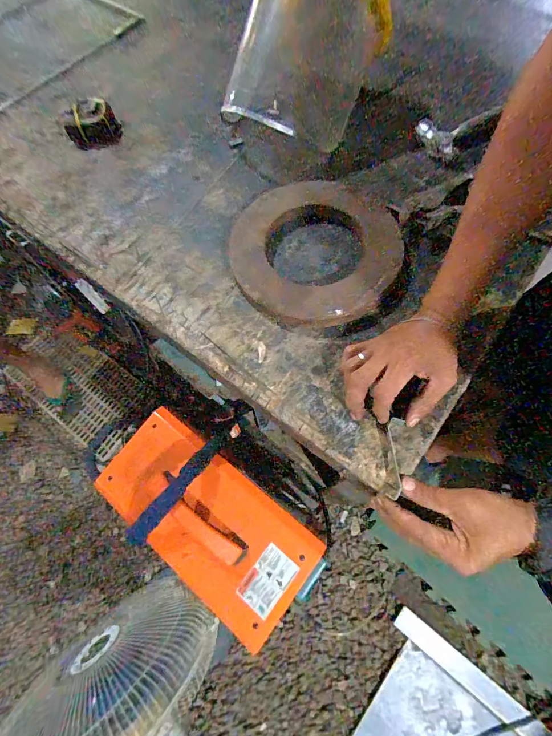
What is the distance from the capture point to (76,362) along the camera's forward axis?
124.8 cm

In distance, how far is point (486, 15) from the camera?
0.76 m

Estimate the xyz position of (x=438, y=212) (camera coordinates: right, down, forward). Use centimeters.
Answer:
(23.2, -22.2, 48.6)

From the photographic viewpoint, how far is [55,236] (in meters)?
0.54

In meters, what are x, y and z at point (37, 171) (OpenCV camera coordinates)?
(-0.419, -0.345, 0.598)

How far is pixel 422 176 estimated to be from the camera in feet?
1.75

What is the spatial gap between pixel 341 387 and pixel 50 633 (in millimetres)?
1247

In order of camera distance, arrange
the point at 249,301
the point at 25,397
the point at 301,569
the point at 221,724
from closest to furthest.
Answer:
the point at 249,301 < the point at 301,569 < the point at 221,724 < the point at 25,397

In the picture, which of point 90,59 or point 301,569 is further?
point 90,59

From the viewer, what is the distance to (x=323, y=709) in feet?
3.06

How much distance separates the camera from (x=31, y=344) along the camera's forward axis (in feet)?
3.73

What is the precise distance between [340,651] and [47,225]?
49.40 inches

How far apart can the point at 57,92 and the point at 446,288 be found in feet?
2.82

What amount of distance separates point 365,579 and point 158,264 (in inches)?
41.47

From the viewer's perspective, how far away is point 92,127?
58.7 cm

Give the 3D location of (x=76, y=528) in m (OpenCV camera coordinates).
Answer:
(-0.666, 0.536, 1.137)

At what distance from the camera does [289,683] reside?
95.7cm

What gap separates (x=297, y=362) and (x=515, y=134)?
1.007ft

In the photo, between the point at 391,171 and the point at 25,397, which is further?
the point at 25,397

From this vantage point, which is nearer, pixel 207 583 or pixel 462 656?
pixel 207 583

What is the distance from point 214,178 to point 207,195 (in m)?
0.04

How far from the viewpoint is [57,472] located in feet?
3.93

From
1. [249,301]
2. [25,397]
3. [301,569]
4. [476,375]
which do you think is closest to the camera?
[476,375]
